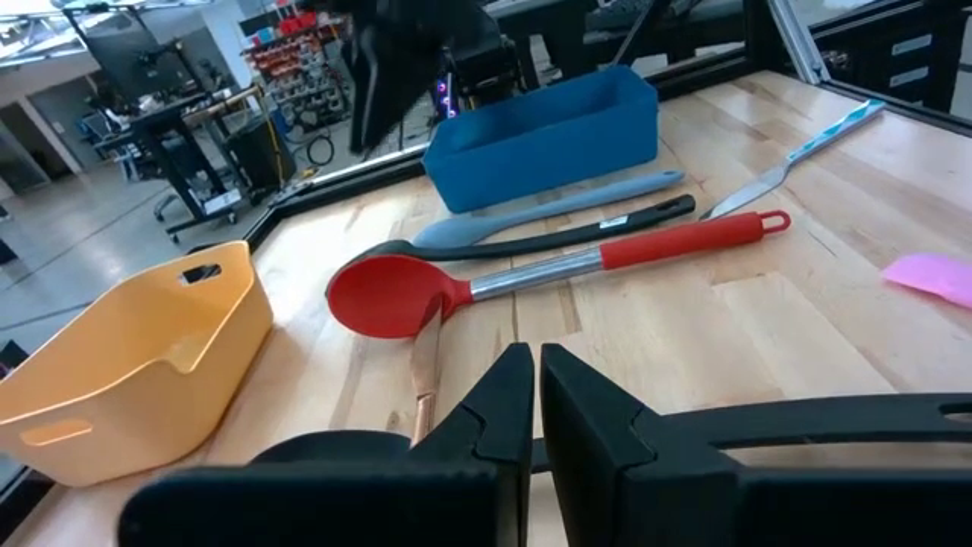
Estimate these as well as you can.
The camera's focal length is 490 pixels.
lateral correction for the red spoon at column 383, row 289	Left.
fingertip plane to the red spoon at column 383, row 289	0.259 m.
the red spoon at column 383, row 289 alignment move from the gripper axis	Left: 0.094 m, then down: 0.084 m.
